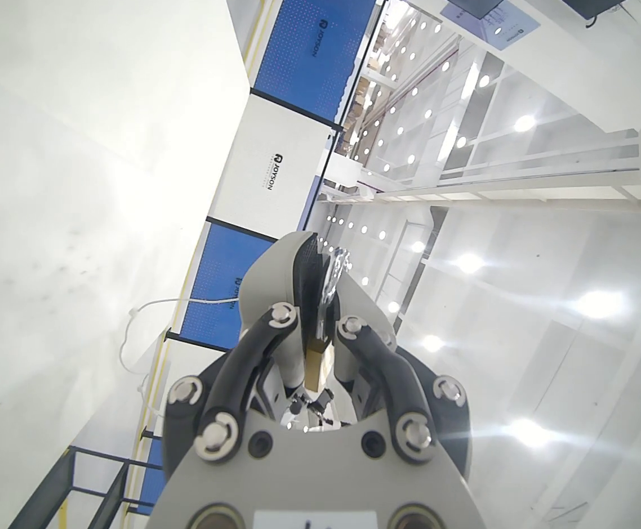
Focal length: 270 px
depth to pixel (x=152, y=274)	0.43m.
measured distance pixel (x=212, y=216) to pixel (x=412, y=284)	7.51m.
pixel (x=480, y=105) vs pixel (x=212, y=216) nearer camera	Pixel (x=212, y=216).
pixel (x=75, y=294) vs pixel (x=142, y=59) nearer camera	Pixel (x=142, y=59).
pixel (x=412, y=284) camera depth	9.13m.
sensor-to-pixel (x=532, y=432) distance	4.90m.
